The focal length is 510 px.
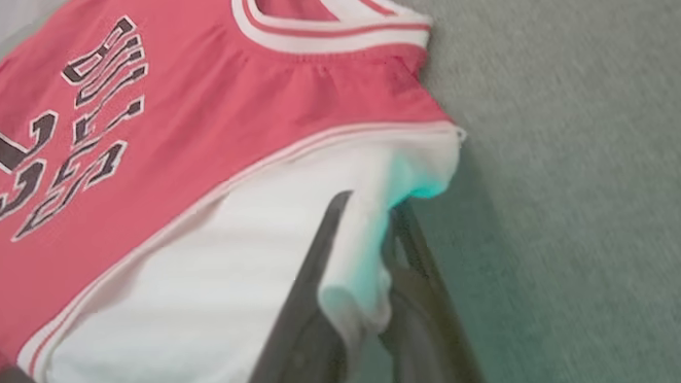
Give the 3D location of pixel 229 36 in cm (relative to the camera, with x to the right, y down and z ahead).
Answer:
(-5.7, -8.0, 26.1)

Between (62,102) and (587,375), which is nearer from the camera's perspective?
(587,375)

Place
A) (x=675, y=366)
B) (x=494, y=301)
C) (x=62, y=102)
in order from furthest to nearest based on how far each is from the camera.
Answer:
(x=62, y=102)
(x=494, y=301)
(x=675, y=366)

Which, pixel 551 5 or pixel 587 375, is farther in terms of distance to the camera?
pixel 551 5

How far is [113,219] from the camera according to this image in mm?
222

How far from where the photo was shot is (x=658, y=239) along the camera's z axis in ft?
0.53

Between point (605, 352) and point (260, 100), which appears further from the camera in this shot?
point (260, 100)

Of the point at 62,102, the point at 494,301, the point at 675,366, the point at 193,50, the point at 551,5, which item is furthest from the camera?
the point at 62,102

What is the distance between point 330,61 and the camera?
0.739 ft

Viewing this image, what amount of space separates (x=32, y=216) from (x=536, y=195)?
24.0 cm

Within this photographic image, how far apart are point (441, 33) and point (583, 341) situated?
14.2cm

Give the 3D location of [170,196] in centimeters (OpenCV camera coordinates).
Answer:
(-7.1, 0.2, 21.6)

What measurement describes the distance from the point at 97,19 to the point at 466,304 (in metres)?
0.31

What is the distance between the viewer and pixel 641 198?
0.17 m

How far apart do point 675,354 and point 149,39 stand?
0.29 metres

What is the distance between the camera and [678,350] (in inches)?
5.91

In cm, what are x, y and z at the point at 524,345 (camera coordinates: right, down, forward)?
(6.1, 5.1, 16.8)

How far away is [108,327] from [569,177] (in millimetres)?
156

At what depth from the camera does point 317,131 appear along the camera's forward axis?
0.654 feet

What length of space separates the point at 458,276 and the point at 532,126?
0.07 m

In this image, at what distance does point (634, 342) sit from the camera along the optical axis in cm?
15.6

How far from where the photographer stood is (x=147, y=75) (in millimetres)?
275

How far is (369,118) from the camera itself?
0.655 feet
